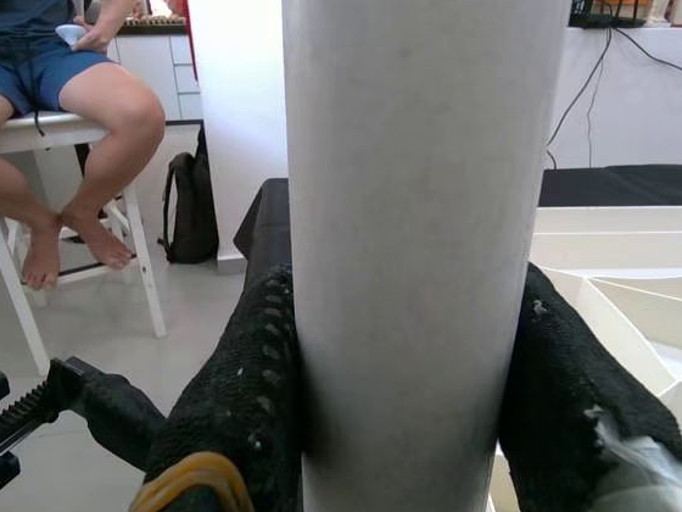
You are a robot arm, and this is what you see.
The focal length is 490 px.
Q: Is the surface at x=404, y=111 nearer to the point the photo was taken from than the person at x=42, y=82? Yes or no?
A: Yes.
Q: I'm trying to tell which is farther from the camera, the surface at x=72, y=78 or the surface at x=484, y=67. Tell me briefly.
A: The surface at x=72, y=78 sits farther back.
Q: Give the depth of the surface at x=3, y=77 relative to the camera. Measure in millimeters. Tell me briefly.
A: Somewhere near 1007 mm.
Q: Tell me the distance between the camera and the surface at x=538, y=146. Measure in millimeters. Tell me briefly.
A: That's 58 mm.
